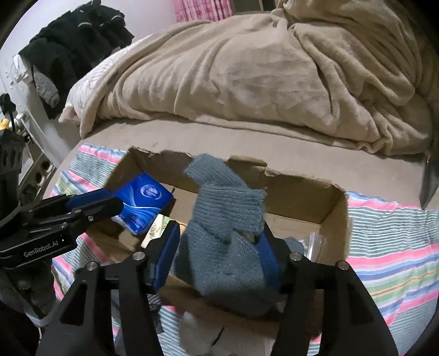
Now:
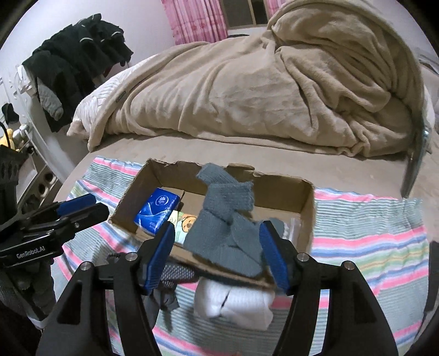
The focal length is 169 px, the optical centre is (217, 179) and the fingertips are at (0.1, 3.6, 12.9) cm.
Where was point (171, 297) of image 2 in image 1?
[155, 320]
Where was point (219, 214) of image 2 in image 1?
[213, 230]
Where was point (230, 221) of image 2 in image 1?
[228, 240]
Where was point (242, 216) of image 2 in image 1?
[244, 239]
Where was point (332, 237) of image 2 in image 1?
[355, 255]
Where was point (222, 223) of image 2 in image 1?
[217, 242]
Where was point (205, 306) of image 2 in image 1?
[194, 342]
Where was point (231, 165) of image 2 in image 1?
[235, 159]
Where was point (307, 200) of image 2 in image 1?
[333, 210]
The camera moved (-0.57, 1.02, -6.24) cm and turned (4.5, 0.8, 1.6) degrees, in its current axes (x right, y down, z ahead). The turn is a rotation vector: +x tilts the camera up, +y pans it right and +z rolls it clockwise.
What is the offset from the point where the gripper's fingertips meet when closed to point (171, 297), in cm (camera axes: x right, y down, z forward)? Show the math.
Match in image 1: (155, 320)
Lens distortion: too large to triangulate
Depth ≈ 16.8 cm
Right of the camera ≈ -5.8 cm
Down from the camera ≈ 14.9 cm
Offset = (right, down, depth) − fingertips = (-5.8, 14.9, 16.8) − (0.1, 3.6, 12.9) = (-5.9, 11.3, 3.9) cm
Is that point where the fingertips would close? no
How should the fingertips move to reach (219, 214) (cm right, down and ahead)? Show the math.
Match in image 1: (213, 230)
Lens distortion: small
Corrected for the turn = (213, 230) rotated by (-4.5, -0.8, -1.6) degrees = (212, 245)
Shift in y = 245 − 214 = 31 px
Pixels from centre = 245 − 179 = 66 px
Depth = (focal length × move down − pixels from centre × move ahead) / shift = (169 × 1.02 − 66 × (-6.24)) / 31 = (172.38 − (-411.84)) / 31 = 584.22 / 31 = 18.8 cm
Right of the camera = (x − centre x) × depth / focal length = (219 − 217) × 18.8 / 169 = 0.2 cm
Down from the camera = (y − centre y) × depth / focal length = (214 − 179) × 18.8 / 169 = 3.9 cm
Offset = (right, down, depth) − fingertips = (0.2, 3.9, 18.8) − (0.1, 3.6, 12.9) = (0.1, 0.3, 5.9) cm
Is that point where the fingertips would close? no
